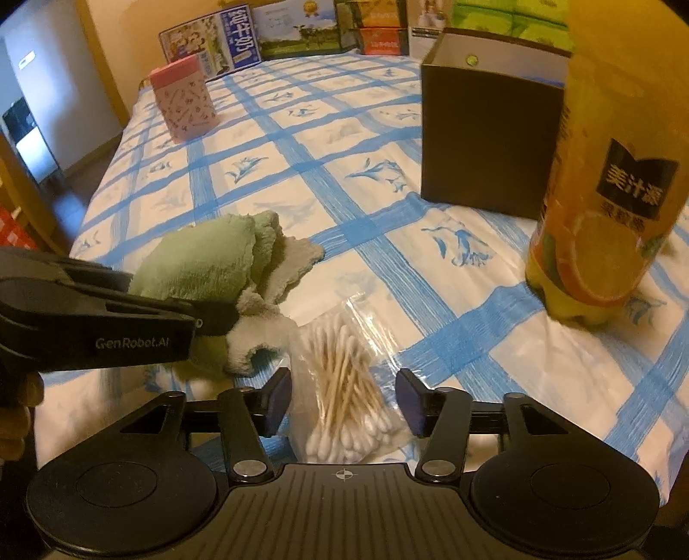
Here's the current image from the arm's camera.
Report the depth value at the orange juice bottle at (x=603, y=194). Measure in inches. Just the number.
4.3
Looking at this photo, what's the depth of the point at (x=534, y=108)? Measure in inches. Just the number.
6.3
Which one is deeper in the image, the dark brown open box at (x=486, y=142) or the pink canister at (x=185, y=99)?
pink canister
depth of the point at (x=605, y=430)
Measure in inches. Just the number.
4.8
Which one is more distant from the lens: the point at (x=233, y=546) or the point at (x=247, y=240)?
point at (x=247, y=240)
